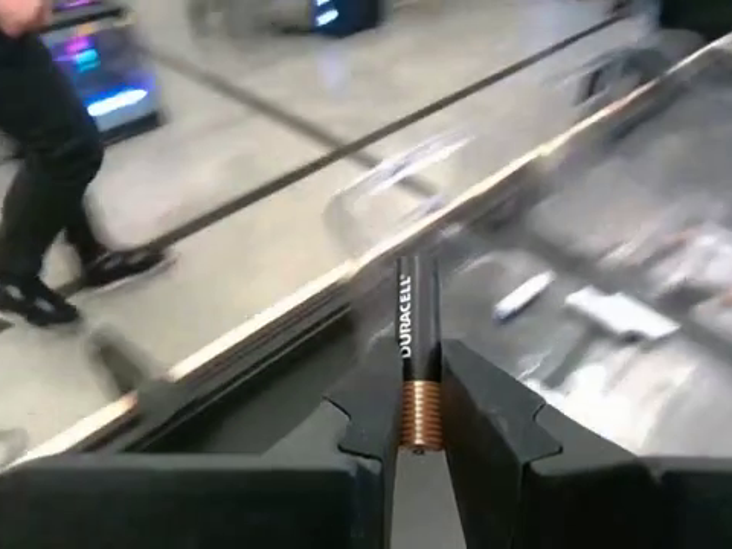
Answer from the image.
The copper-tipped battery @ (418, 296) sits 101 mm from the camera.
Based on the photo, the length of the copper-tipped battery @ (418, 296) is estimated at 40 mm.
